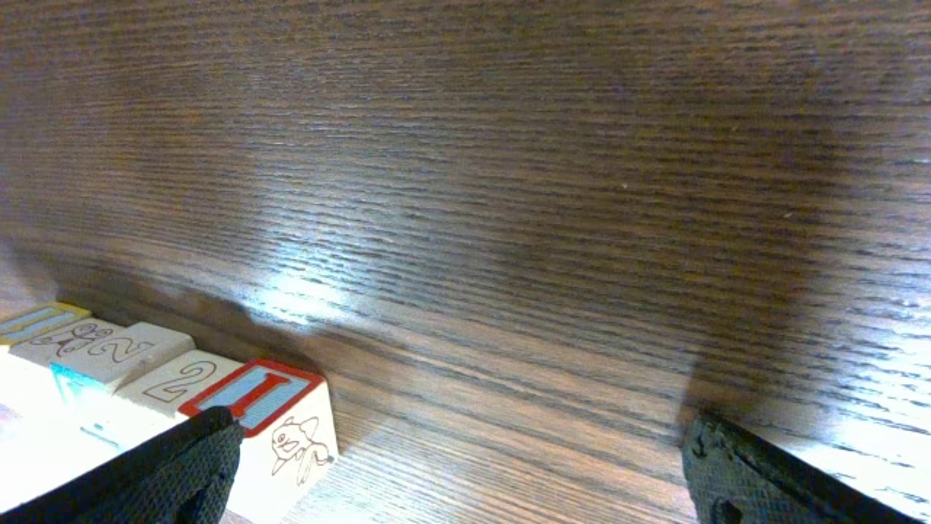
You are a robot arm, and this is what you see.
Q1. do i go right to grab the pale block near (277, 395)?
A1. no

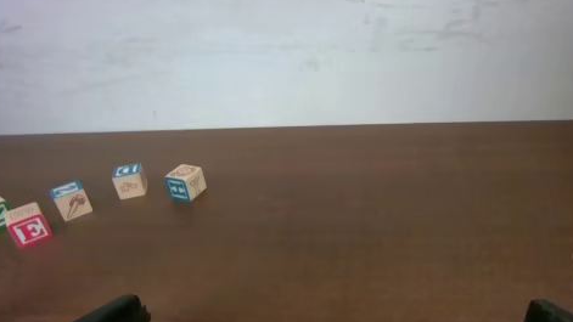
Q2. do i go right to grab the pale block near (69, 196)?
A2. no

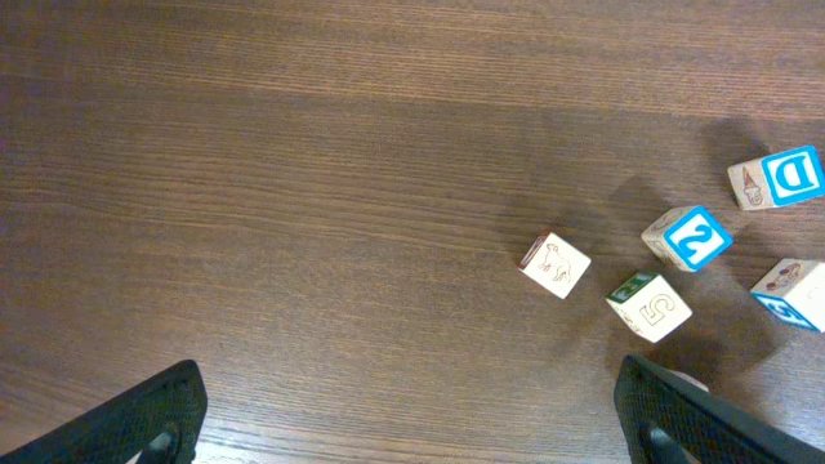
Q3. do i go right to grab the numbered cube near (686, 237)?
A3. yes

